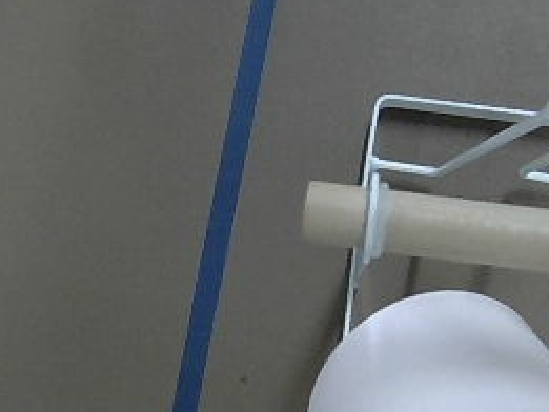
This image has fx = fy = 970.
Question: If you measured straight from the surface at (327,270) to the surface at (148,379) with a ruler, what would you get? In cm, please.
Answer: 8.3cm

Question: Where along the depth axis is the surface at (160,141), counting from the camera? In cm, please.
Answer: 39.5cm

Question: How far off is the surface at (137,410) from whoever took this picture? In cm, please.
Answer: 38.0cm

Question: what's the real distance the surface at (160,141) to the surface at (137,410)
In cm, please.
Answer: 10.8cm

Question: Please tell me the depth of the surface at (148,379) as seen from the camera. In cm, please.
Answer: 38.2cm

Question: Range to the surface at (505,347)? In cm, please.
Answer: 25.3cm

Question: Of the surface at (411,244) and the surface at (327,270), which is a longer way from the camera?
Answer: the surface at (327,270)

